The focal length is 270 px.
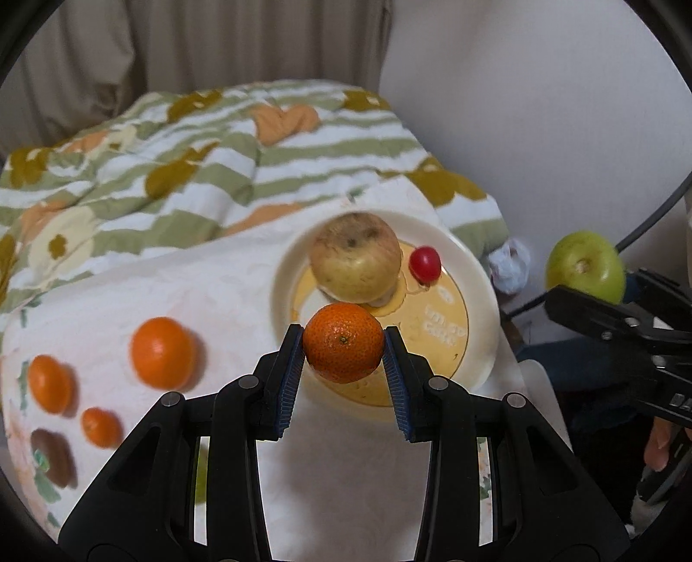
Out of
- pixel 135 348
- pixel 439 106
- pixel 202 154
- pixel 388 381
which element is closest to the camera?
pixel 388 381

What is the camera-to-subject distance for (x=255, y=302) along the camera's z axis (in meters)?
0.223

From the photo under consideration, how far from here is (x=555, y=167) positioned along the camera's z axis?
0.468 m

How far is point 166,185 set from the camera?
497mm

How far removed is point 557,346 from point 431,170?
1.540 ft

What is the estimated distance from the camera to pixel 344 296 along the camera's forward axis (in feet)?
0.632

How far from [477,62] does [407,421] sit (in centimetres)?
89.5

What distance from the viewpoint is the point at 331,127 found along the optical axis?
711 mm

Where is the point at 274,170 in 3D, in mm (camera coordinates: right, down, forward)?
(-170, -229, 607)

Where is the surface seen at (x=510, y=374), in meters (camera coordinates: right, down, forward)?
(0.157, 0.104, 0.201)

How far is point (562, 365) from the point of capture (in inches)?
13.39

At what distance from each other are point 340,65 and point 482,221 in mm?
1116

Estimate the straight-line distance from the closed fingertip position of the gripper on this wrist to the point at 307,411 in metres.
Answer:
0.095

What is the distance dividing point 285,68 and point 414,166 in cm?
88.2

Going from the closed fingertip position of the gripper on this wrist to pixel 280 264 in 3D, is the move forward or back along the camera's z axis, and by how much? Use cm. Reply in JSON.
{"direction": "forward", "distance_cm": 7.8}

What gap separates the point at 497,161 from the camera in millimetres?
646

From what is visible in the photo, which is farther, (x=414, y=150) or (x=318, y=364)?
(x=414, y=150)

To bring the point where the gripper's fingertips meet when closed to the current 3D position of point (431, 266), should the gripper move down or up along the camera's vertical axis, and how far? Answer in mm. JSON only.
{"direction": "up", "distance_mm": 34}

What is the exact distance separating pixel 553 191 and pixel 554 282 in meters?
0.602

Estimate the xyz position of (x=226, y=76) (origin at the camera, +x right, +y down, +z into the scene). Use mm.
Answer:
(-536, -861, 903)

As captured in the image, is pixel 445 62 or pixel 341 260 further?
pixel 445 62

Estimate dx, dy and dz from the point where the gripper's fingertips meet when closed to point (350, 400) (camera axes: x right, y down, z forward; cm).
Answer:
(0.5, 6.7, 5.1)

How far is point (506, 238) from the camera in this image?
488mm

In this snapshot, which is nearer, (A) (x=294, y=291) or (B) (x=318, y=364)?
(B) (x=318, y=364)

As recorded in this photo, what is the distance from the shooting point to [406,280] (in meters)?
0.249

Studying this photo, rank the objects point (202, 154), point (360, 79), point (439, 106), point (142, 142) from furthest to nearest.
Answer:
point (360, 79)
point (439, 106)
point (142, 142)
point (202, 154)

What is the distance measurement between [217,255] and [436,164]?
21.69 inches
